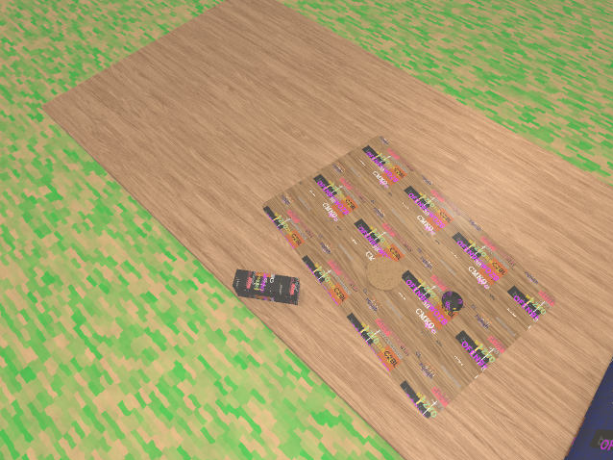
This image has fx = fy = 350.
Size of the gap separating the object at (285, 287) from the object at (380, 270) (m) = 0.169
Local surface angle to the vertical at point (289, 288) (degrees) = 89
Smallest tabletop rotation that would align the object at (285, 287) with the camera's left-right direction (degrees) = 9
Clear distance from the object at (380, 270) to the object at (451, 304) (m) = 0.102
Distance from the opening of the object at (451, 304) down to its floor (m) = 0.008
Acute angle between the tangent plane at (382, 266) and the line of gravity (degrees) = 90
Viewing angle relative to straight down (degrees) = 28
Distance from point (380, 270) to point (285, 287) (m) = 0.256
